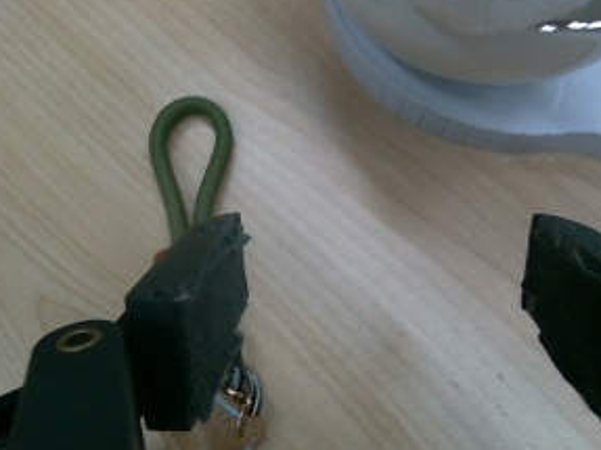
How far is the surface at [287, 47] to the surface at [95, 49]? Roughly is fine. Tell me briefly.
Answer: Looks like 8 centimeters.
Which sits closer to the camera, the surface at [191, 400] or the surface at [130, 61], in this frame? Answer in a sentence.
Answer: Pretty sure it's the surface at [191, 400].
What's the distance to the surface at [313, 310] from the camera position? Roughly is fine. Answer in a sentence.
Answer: It's 17 centimeters away.
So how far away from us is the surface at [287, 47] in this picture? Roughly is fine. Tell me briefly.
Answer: Around 21 centimeters.
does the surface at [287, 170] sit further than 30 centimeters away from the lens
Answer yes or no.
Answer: no
